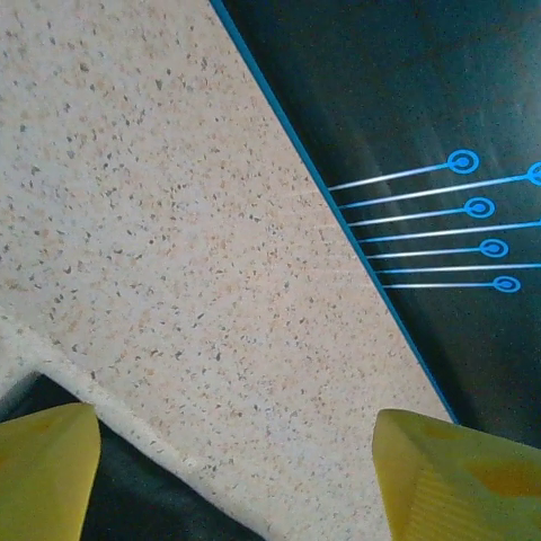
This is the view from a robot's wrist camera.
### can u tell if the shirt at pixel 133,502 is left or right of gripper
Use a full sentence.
To bring the tool in line with the shirt at pixel 133,502, nudge it left.

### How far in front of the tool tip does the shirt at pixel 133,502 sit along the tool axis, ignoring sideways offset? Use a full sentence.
Depth-wise, along the approach, the shirt at pixel 133,502 lies in front of the fingers by 0.066 m.

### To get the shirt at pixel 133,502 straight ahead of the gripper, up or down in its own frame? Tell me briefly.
It's down.

